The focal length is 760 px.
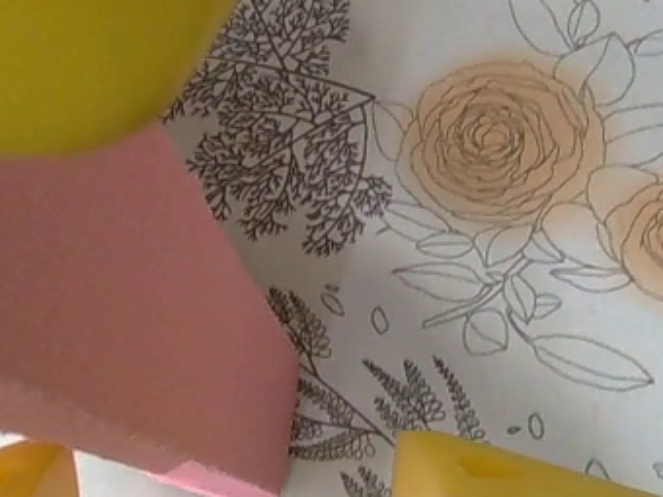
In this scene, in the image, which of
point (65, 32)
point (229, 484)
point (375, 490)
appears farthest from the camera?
point (375, 490)

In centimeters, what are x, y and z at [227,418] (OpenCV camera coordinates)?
(-1.5, 2.4, 11.2)

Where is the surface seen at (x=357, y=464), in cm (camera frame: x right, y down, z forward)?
(0.5, 4.1, 15.2)

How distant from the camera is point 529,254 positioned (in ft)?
0.523

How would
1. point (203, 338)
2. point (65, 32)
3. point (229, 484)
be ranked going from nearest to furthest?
point (65, 32), point (203, 338), point (229, 484)

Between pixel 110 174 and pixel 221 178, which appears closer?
pixel 110 174

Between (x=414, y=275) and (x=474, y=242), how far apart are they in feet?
0.046

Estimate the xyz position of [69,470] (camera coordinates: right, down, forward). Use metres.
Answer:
(-0.031, 0.026, 0.088)

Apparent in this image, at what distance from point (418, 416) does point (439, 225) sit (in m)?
0.039

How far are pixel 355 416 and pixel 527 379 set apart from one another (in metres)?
0.033

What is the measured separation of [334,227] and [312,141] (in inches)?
0.87

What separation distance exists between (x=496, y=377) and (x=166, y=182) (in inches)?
3.58

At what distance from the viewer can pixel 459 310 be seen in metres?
0.158

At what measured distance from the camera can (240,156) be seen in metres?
0.178

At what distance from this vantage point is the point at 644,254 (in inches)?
6.12

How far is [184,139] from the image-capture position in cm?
18.3

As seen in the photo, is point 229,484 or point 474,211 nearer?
point 229,484

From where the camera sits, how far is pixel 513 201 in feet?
0.536

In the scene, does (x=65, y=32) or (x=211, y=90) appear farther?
(x=211, y=90)

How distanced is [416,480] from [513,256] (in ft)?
0.262

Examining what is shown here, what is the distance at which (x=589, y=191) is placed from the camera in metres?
0.161

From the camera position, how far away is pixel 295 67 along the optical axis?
184 millimetres

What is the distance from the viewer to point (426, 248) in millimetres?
163
